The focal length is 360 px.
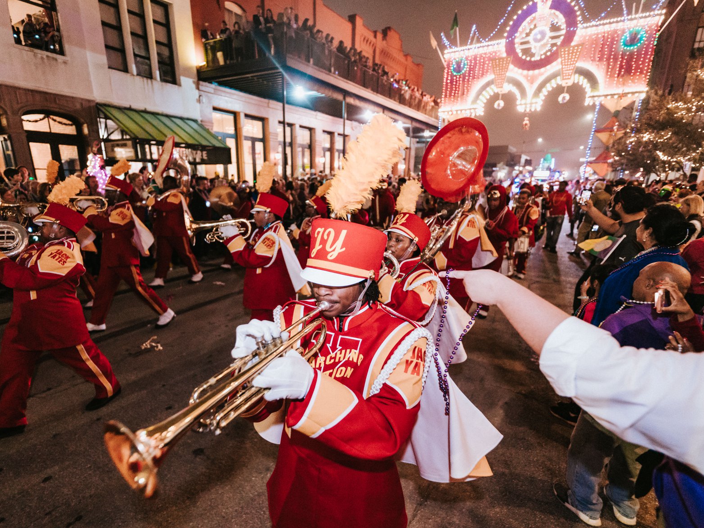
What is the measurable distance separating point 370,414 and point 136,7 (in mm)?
18572

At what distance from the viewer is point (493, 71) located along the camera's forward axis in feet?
72.2

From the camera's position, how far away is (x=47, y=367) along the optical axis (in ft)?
15.0

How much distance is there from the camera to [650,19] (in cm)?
1724

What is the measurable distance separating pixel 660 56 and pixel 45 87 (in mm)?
67579

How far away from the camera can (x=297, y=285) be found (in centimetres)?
474

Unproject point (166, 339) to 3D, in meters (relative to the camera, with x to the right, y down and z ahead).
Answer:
(-2.97, 1.21, 5.46)

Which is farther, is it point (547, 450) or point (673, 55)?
point (673, 55)

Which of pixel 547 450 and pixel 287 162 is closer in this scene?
pixel 547 450

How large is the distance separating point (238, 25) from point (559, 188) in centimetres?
1454

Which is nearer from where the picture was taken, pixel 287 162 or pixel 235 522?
pixel 235 522

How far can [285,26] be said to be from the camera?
43.0ft

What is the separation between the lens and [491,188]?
325 inches

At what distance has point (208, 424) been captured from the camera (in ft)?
4.02

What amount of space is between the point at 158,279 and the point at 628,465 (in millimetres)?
8441

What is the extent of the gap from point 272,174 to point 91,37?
11928mm

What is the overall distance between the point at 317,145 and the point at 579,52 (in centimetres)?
1499

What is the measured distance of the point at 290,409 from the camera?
4.31 ft

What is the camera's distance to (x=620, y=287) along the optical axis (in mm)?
3327

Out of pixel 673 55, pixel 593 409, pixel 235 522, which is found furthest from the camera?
pixel 673 55

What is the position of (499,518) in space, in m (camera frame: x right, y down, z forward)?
(1.15, 2.02, 2.81)

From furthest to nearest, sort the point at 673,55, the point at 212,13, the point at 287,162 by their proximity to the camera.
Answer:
the point at 673,55
the point at 287,162
the point at 212,13

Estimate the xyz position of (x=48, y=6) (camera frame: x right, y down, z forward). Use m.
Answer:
(-9.89, -8.35, 11.39)
